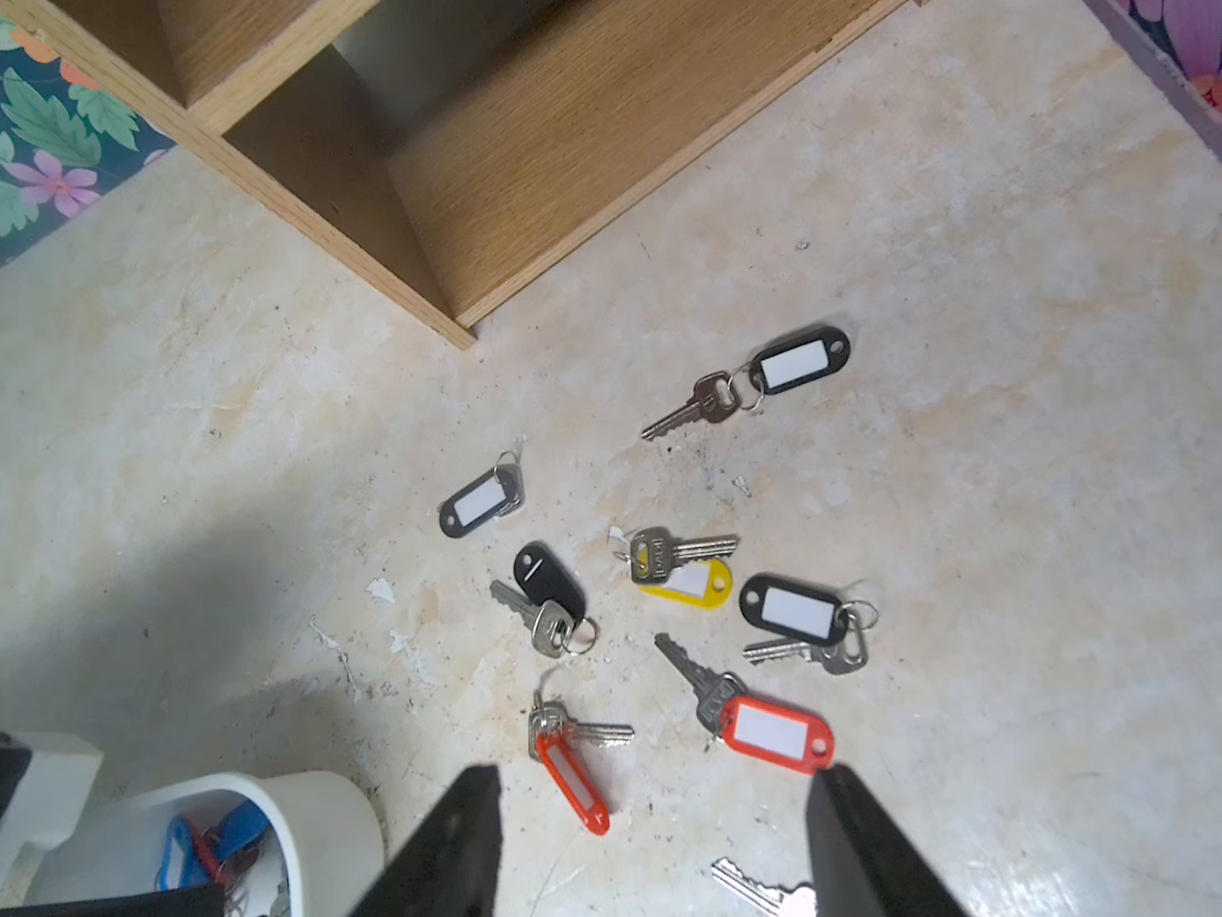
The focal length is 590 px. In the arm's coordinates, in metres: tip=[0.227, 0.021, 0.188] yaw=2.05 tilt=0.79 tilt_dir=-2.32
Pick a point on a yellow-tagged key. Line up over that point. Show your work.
Yellow-tagged key: pixel (701, 586)
Spot straight below the gripper: (761, 701)
Gap right in the picture: about -0.025 m
Gap up in the picture: about 0.047 m
Picture right, in the arm's axes = (cos(yaw), sin(yaw)) = (cos(2.05), sin(2.05)) = (-0.461, 0.887)
Picture up, in the arm's axes = (-sin(yaw), cos(yaw)) = (-0.887, -0.461)
Move = gap right * picture right + gap up * picture up = -0.025 * (-0.461, 0.887) + 0.047 * (-0.887, -0.461) = (-0.030, -0.044) m
Goal = tip + move = (0.227, 0.021) + (-0.030, -0.044) = (0.197, -0.023) m
Distance to move = sqrt((-0.030)^2 + (-0.044)^2) = 0.053 m
Lined up to begin with (within 0.02 m)? 0.053 >= 0.02, so no
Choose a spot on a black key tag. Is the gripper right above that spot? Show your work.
Black key tag: pixel (789, 608)
Spot straight below the gripper: (761, 701)
Gap right in the picture: about 0.014 m
Gap up in the picture: about 0.036 m
Picture right, in the arm's axes = (cos(yaw), sin(yaw)) = (cos(2.05), sin(2.05)) = (-0.461, 0.887)
Picture up, in the arm's axes = (-sin(yaw), cos(yaw)) = (-0.887, -0.461)
Move = gap right * picture right + gap up * picture up = 0.014 * (-0.461, 0.887) + 0.036 * (-0.887, -0.461) = (-0.038, -0.004) m
Goal = tip + move = (0.227, 0.021) + (-0.038, -0.004) = (0.189, 0.017) m
Distance to move = sqrt((-0.038)^2 + (-0.004)^2) = 0.038 m
Lined up (within 0.02 m)? 0.038 >= 0.02, so no
